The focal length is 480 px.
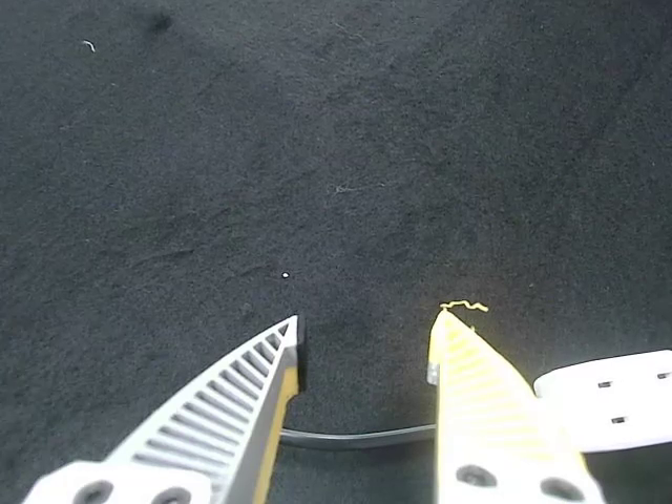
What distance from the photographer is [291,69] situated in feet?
0.84

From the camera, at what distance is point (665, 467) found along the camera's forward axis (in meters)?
0.17

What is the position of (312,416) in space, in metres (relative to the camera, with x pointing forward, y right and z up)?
(0.179, -0.005, -0.064)

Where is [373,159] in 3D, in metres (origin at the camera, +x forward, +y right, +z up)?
(0.231, 0.023, 0.042)

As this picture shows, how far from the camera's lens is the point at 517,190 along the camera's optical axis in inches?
8.80

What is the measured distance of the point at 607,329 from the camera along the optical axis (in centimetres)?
19.4

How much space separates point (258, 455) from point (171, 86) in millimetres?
210

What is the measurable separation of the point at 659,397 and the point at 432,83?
17.4 cm

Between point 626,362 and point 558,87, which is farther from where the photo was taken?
point 558,87

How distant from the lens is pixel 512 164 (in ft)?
0.76

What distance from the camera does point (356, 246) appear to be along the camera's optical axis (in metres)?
0.21

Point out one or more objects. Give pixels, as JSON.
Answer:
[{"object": "dark wire", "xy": [357, 439]}]

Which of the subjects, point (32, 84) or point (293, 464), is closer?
point (293, 464)

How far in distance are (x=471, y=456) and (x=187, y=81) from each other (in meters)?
0.23

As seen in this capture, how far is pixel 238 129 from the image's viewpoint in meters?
0.24

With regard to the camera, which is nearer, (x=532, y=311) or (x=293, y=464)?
(x=293, y=464)

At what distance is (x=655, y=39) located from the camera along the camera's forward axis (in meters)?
0.27

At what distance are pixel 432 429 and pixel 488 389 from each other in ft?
0.29
